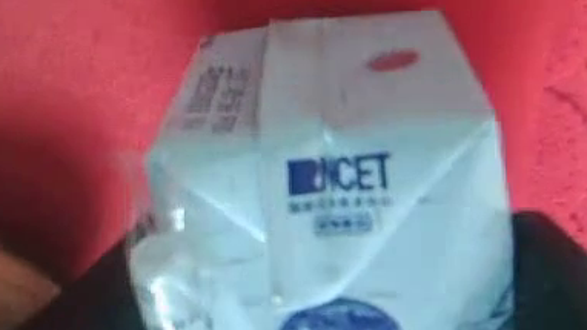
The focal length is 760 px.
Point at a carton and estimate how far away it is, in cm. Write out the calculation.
Position in the image: (321, 257)
Opposite edges: (143, 232), (510, 232)
Size in pixels = 510 - 143 = 367 px
True size ~ 4.5 cm
Depth = focal length * true size / size in pixels = 760 * 4.5 / 367 = 9.3 cm
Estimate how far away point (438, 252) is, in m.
0.091
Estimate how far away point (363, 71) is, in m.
0.105
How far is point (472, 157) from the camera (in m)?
0.089
